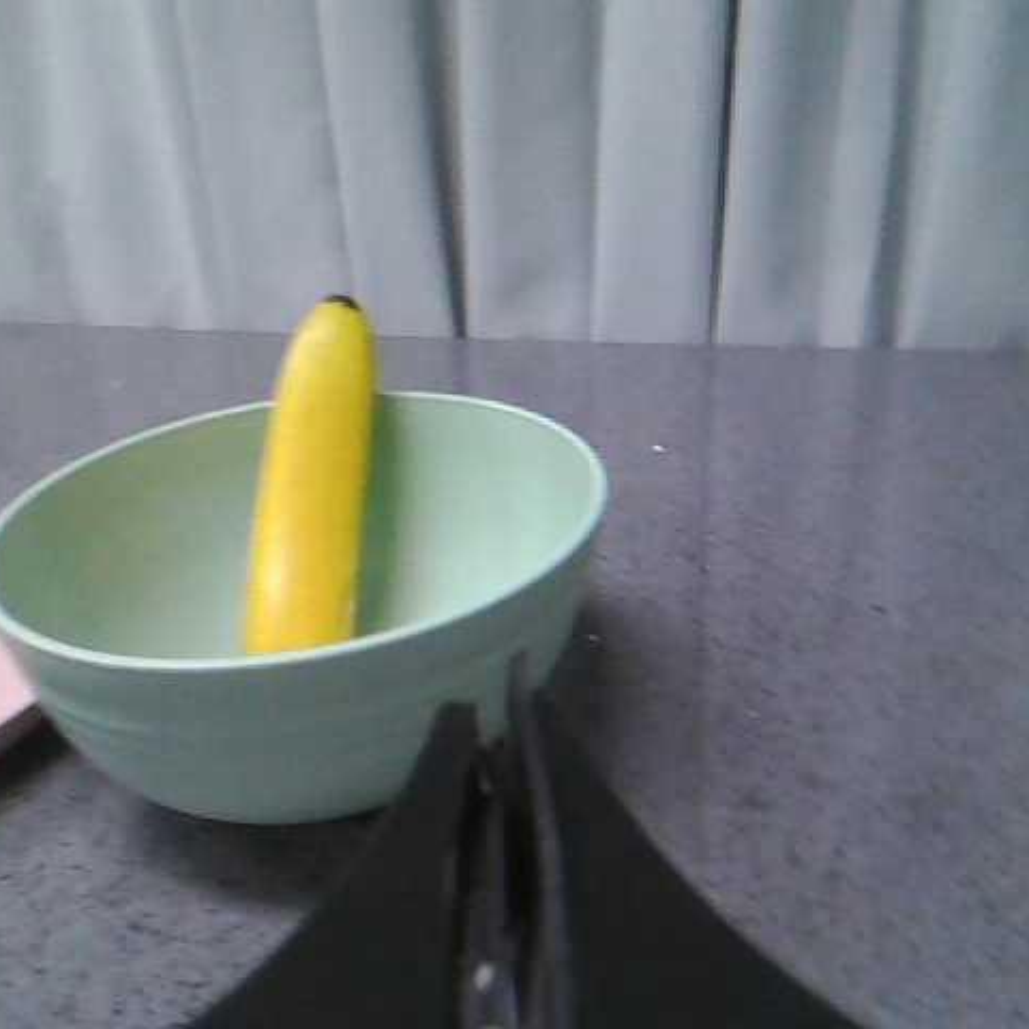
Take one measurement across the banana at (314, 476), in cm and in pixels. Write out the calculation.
True size ≈ 4.1 cm
Edge pixels: (260, 471), (369, 483)
Size in pixels = √((369 - 260)² + (483 - 471)²) = 110 px
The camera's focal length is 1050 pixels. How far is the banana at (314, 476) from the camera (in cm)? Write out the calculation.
Depth = focal length × true size / size in pixels = 1050 × 4.1 / 110 = 39.1 cm
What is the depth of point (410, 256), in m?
0.818
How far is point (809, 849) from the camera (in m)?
0.320
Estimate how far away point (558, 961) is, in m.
0.068
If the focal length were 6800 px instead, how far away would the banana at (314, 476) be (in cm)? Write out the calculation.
Depth = focal length × true size / size in pixels = 6800 × 4.1 / 110 = 253.5 cm
